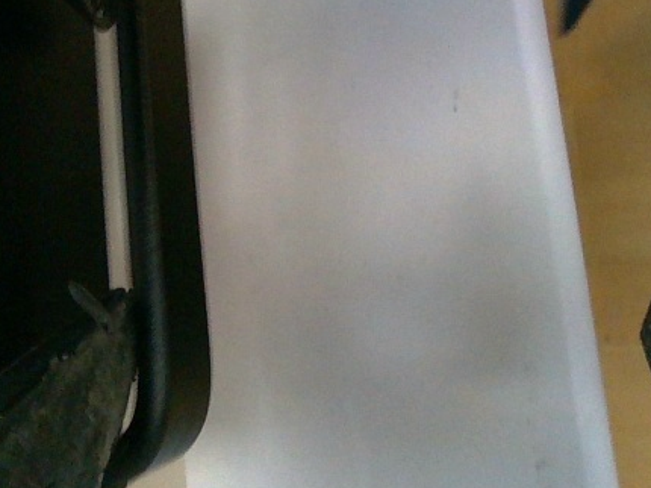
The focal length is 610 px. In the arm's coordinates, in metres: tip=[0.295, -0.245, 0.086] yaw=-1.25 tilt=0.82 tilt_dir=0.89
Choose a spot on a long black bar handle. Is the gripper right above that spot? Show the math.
Long black bar handle: pixel (144, 176)
Where the gripper would land: (535, 307)
Gap right in the picture ≈ -0.028 m
Gap up in the picture ≈ 0.023 m
Picture right, in the arm's axes = (cos(yaw), sin(yaw)) = (cos(-1.25), sin(-1.25)) = (0.315, -0.949)
Picture up, in the arm's axes = (-sin(yaw), cos(yaw)) = (0.949, 0.315)
Move = gap right · picture right + gap up · picture up = -0.028 · (0.315, -0.949) + 0.023 · (0.949, 0.315) = (0.013, 0.034) m
Target = tip + move = (0.295, -0.245) + (0.013, 0.034) = (0.308, -0.211) m
Distance to move = √(0.013² + 0.034²) = 0.036 m
Lined up (within 0.02 m)? 0.036 ≥ 0.02, so no
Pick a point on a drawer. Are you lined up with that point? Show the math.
Drawer: pixel (359, 131)
Where the gripper would land: (535, 307)
Gap right in the picture ≈ -0.070 m
Gap up in the picture ≈ 0.074 m
Picture right, in the arm's axes = (cos(yaw), sin(yaw)) = (cos(-1.25), sin(-1.25)) = (0.315, -0.949)
Picture up, in the arm's axes = (-sin(yaw), cos(yaw)) = (0.949, 0.315)
Move = gap right · picture right + gap up · picture up = -0.070 · (0.315, -0.949) + 0.074 · (0.949, 0.315) = (0.048, 0.090) m
Target = tip + move = (0.295, -0.245) + (0.048, 0.090) = (0.343, -0.155) m
Distance to move = √(0.048² + 0.090²) = 0.102 m
Lined up (within 0.02 m)? 0.102 ≥ 0.02, so no
